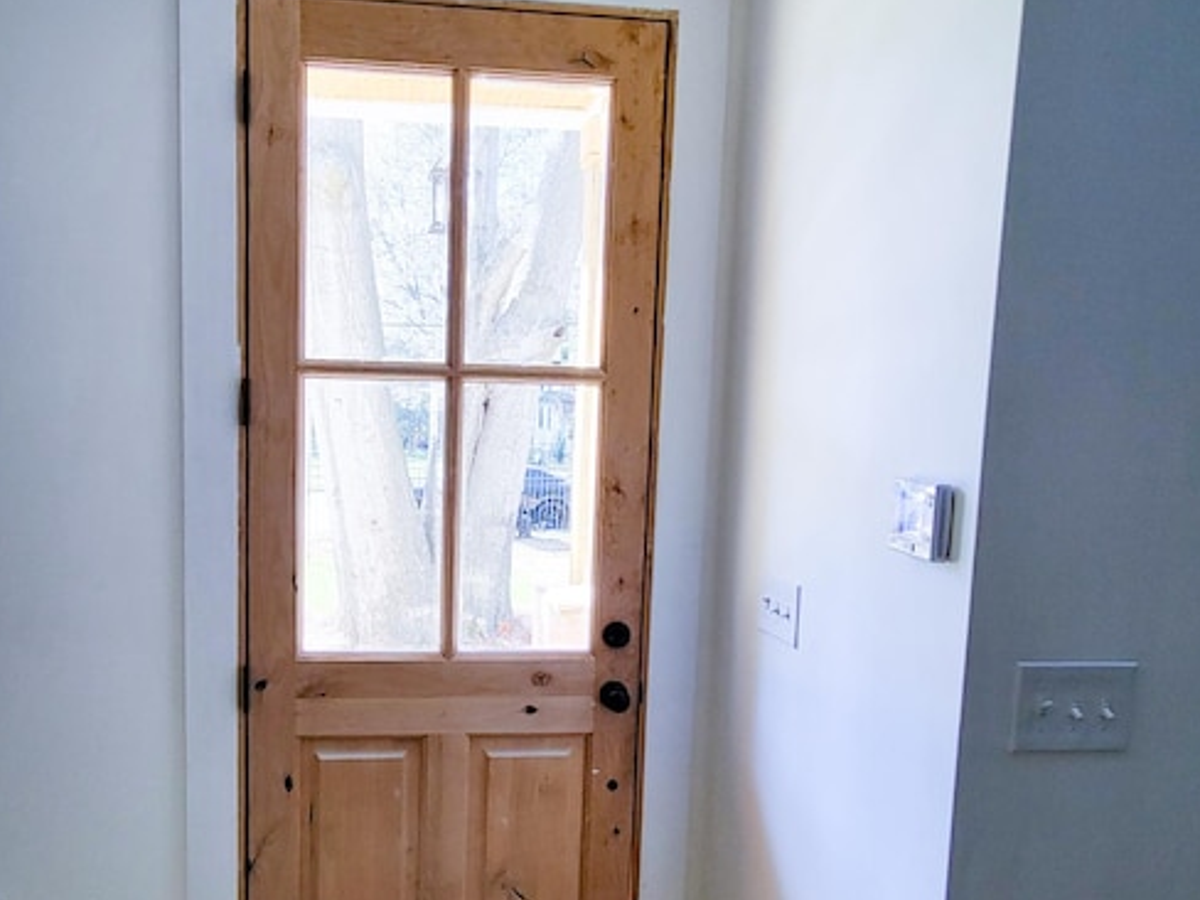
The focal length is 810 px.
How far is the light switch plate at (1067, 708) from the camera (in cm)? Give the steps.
Opposite edges: (1013, 706), (1136, 706)
Actual span ≈ 15.0 cm
Span in the image = 1136 - 1013 = 123 px
Depth = focal length * actual span / span in the image = 810 * 15.0 / 123 = 98.8 cm
